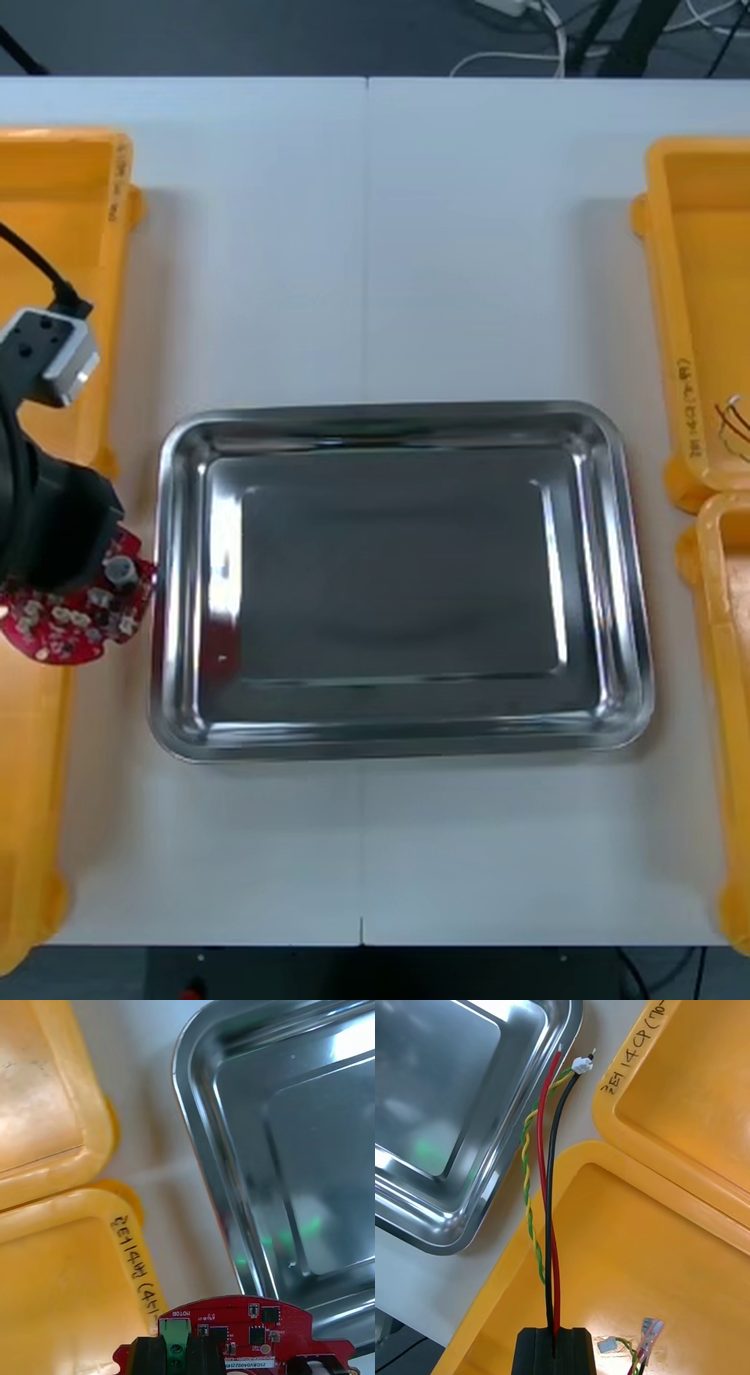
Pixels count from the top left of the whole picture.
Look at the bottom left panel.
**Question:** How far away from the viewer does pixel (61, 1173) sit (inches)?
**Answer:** Estimated at 6.0 inches.

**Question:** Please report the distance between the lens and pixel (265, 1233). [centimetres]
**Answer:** 23.0 centimetres, roughly.

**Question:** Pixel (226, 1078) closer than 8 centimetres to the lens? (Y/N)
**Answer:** N.

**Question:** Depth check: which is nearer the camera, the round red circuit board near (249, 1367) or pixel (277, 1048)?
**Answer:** The round red circuit board near (249, 1367) is in front.

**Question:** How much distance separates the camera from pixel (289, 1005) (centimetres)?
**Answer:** That's 18.2 centimetres.

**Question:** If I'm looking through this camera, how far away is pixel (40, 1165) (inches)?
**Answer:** I'd say 6.1 inches.

